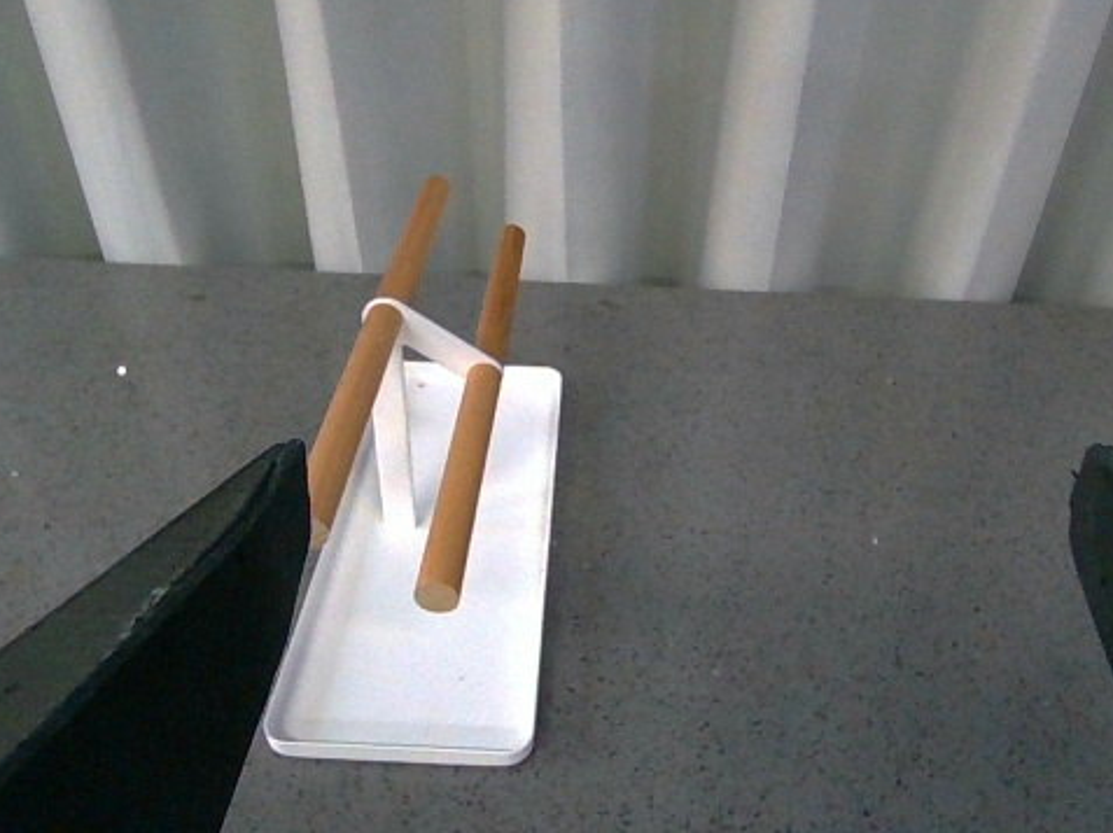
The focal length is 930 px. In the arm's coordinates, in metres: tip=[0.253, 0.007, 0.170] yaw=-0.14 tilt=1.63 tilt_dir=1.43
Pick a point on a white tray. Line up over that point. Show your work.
White tray: pixel (397, 682)
Where the gripper would land: below the picture
Gap right in the picture ≈ -0.085 m
Gap up in the picture ≈ 0.198 m
Picture right, in the arm's axes = (cos(yaw), sin(yaw)) = (cos(-0.14), sin(-0.14)) = (0.990, -0.140)
Picture up, in the arm's axes = (-sin(yaw), cos(yaw)) = (0.140, 0.990)
Move = gap right × picture right + gap up × picture up = -0.085 × (0.990, -0.140) + 0.198 × (0.140, 0.990) = (-0.056, 0.208) m
New position = tip + move = (0.253, 0.007) + (-0.056, 0.208) = (0.197, 0.215) m
Distance to move = √((-0.056)² + 0.208²) = 0.215 m
Already lined up (within 0.02 m)? 0.215 ≥ 0.02, so no
